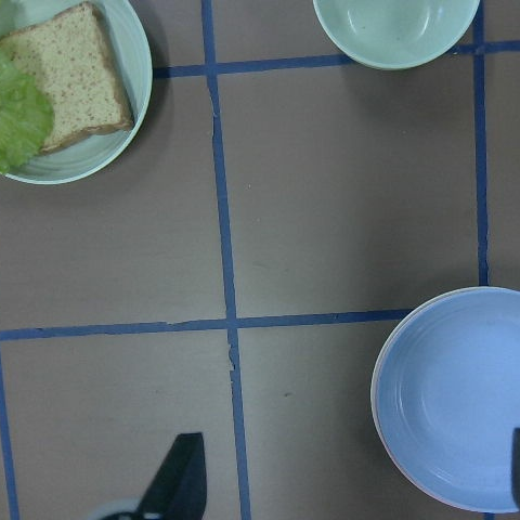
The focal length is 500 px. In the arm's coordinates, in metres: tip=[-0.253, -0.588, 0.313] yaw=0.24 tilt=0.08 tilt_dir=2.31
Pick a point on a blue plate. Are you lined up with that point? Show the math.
Blue plate: at (484, 362)
Where the gripper would land: (344, 306)
Offset right in the picture ≈ 0.132 m
Offset up in the picture ≈ -0.055 m
Picture right, in the arm's axes = (cos(yaw), sin(yaw)) = (cos(0.24), sin(0.24)) = (0.971, 0.238)
Picture up, in the arm's axes = (-sin(yaw), cos(yaw)) = (-0.238, 0.971)
Move = offset right × picture right + offset up × picture up = 0.132 × (0.971, 0.238) + (-0.055) × (-0.238, 0.971) = (0.141, -0.022) m
Target = tip + move = (-0.253, -0.588) + (0.141, -0.022) = (-0.112, -0.610) m
Distance to move = √(0.141² + (-0.022)²) = 0.143 m
Lined up (within 0.02 m)? 0.143 ≥ 0.02, so no
